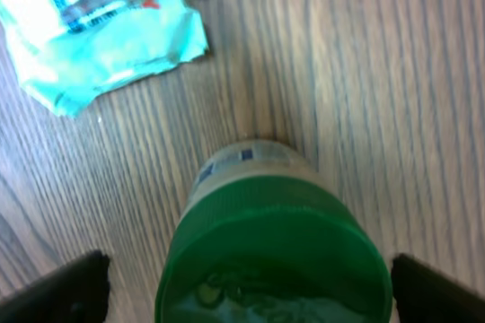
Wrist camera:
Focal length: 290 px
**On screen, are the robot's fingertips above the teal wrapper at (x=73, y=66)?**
No

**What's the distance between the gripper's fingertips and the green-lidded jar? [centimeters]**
2.3 cm

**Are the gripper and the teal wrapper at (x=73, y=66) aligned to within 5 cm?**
No

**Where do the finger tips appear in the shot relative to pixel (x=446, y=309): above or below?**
Above

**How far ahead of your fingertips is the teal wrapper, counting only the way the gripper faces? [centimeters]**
4.7 cm

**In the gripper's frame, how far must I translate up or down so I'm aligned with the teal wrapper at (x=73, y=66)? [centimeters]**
Up by 5.7 cm

